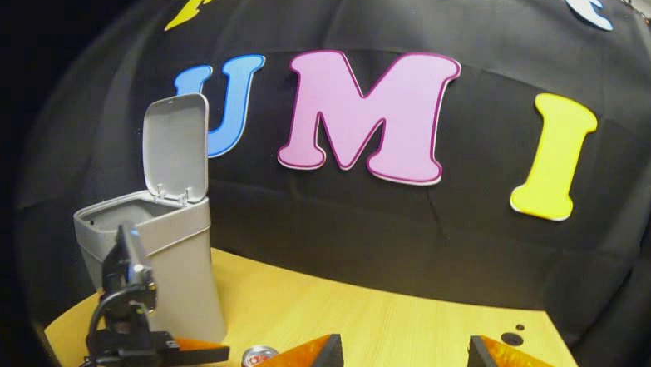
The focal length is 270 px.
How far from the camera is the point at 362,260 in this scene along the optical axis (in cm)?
58.8

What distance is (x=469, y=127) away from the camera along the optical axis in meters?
0.434

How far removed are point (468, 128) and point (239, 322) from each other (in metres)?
0.627

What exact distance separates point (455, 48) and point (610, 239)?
23.98 inches

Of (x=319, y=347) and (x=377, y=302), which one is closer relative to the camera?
(x=319, y=347)

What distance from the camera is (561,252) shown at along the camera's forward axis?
396mm

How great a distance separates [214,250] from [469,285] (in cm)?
76.3

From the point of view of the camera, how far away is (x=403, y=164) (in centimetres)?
49.2

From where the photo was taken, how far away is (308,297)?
574 mm

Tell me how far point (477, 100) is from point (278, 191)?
0.473 metres

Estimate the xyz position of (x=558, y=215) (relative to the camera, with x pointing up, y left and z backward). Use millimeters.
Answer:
(-50, -473, -390)

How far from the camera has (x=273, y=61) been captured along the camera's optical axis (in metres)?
0.543

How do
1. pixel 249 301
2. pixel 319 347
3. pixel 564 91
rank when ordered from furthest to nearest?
pixel 249 301 > pixel 564 91 > pixel 319 347

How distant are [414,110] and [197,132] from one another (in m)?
0.378

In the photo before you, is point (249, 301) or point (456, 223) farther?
point (249, 301)

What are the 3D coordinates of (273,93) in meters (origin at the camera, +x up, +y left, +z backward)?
(0.228, 0.128, -0.558)

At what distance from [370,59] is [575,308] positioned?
2.838 ft

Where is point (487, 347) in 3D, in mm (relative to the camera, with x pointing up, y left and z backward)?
(-92, -77, -90)

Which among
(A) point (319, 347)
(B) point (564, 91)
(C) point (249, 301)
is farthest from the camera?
(C) point (249, 301)

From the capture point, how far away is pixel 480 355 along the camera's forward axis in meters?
0.083

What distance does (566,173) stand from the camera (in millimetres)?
370

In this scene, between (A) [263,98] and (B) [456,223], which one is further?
(A) [263,98]

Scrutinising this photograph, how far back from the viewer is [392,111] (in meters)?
0.477
